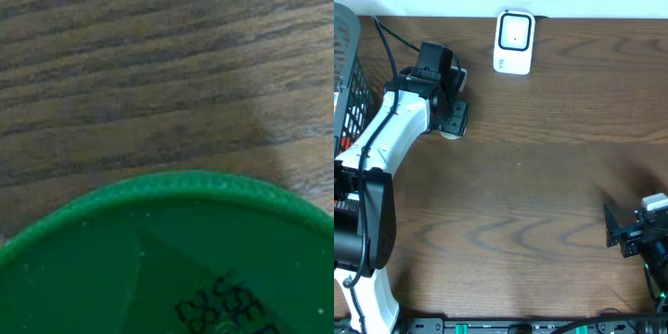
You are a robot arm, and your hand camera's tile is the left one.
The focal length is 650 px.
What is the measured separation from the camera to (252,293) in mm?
66

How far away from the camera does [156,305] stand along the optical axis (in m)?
0.07

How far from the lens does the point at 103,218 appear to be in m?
0.07

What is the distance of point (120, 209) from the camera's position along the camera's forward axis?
0.07 m

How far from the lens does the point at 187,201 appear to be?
66 mm

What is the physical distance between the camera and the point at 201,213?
0.216 feet

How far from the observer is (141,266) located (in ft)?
0.22
